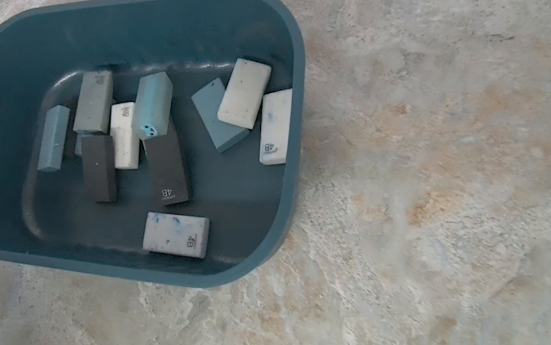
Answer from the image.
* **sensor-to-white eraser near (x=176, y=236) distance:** 28.1 cm
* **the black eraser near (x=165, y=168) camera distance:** 28.5 cm
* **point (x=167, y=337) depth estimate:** 28.0 cm
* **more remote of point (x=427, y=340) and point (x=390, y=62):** Point (x=390, y=62)
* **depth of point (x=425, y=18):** 29.2 cm
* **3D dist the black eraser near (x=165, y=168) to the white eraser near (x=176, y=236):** 4.3 cm
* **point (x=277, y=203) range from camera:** 27.9 cm
